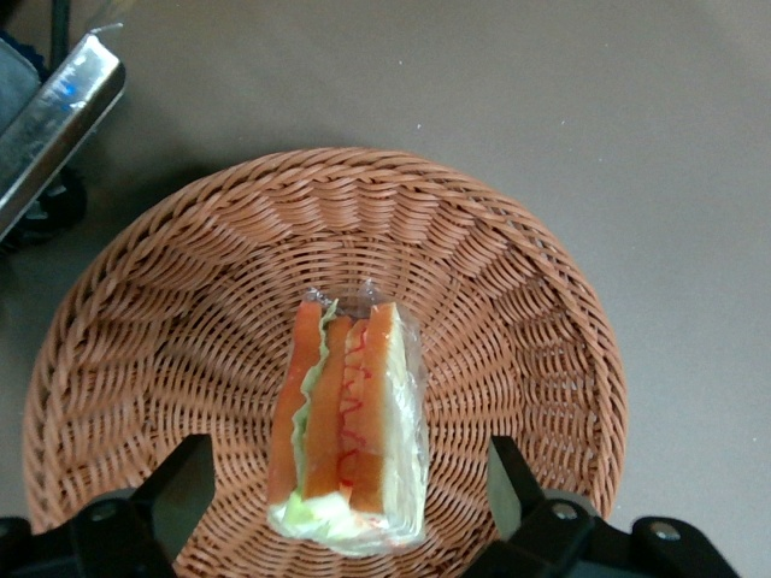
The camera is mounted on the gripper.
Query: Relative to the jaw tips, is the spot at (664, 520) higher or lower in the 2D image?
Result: lower
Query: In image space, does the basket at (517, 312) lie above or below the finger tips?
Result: above
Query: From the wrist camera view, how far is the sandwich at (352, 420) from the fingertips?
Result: about 11 millimetres
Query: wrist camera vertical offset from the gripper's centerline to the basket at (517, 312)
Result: up: 26 millimetres
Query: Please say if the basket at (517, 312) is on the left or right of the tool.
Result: right
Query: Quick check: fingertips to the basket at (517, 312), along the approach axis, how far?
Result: about 104 millimetres
